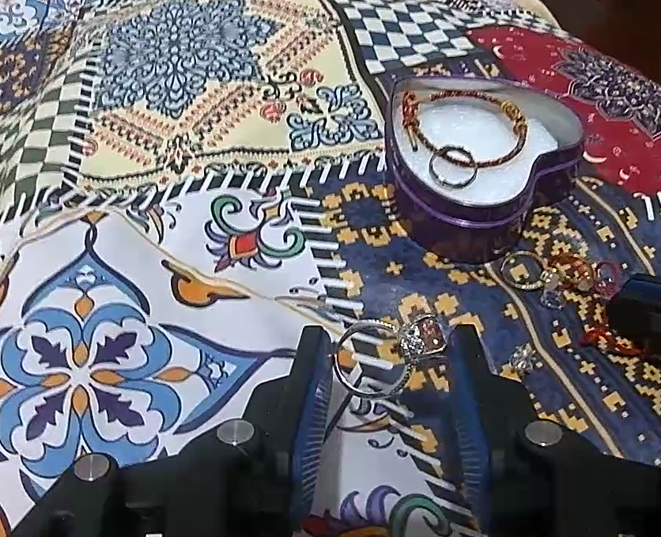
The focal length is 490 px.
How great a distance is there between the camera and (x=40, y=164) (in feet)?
0.708

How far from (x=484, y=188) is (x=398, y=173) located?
0.037 meters

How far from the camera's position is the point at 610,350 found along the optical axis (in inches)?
6.58

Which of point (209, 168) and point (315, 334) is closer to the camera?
point (315, 334)

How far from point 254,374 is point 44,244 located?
10.4 centimetres

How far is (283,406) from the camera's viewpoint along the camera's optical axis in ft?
0.307

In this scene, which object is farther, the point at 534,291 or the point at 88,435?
the point at 534,291

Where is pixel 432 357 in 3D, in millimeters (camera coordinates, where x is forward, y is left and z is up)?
(174, -37, -33)

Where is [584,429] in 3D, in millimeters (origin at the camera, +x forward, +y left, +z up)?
(147, -87, -59)

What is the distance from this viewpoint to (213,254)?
20.5cm

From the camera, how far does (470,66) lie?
287 mm

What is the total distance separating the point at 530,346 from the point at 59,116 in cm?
27.3

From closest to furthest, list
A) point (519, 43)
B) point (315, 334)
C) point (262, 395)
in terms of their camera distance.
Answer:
1. point (262, 395)
2. point (315, 334)
3. point (519, 43)

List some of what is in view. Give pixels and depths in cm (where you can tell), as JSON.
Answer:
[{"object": "purple heart-shaped tin", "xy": [474, 204], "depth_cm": 17.9}, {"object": "patchwork cloth", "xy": [138, 200], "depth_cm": 21.8}, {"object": "red-gold bracelet", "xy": [470, 125]}, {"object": "silver jewelled ring", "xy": [391, 350]}, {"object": "small silver stud", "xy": [522, 360], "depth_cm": 16.9}]

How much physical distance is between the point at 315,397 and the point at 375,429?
2.05 inches

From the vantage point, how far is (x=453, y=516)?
124mm

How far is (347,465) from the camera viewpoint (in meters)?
0.127

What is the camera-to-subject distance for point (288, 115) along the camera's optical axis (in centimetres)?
25.9
